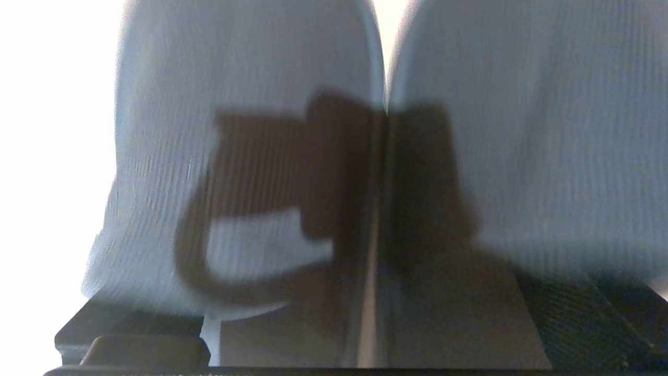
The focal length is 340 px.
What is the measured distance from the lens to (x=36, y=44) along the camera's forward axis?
13.4 centimetres

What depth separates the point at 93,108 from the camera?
13.3 centimetres

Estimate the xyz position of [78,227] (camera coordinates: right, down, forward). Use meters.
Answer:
(-0.101, 0.015, 0.131)

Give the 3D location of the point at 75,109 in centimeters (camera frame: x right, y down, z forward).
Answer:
(-10.4, -3.1, 13.3)

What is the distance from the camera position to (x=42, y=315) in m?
0.130

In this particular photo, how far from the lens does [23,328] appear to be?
0.129 metres

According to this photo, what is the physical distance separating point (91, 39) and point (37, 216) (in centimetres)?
7.3

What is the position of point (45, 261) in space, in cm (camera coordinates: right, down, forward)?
(-11.4, 2.9, 13.0)

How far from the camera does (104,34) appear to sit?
135 mm

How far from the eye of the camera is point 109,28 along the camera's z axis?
13.5cm

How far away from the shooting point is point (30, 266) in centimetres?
13.0

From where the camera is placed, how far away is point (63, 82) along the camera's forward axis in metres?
0.133

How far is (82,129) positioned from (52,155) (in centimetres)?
1.5

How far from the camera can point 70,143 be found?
0.132 meters

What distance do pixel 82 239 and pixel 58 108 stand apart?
0.174 ft
